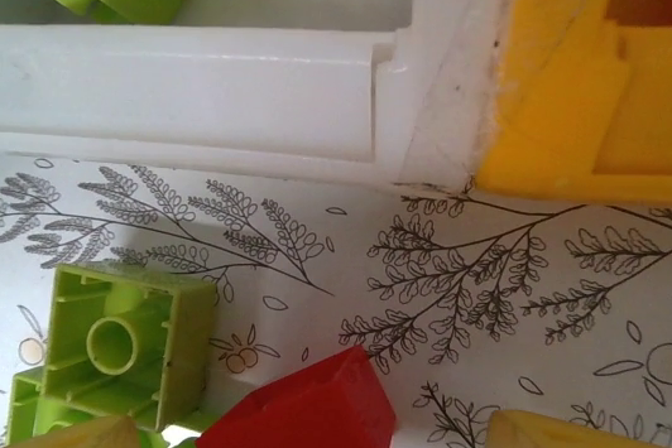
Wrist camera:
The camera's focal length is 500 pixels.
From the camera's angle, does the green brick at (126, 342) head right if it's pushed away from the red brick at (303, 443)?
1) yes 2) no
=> 2
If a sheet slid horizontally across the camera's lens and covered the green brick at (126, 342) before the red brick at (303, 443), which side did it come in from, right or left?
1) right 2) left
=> 2
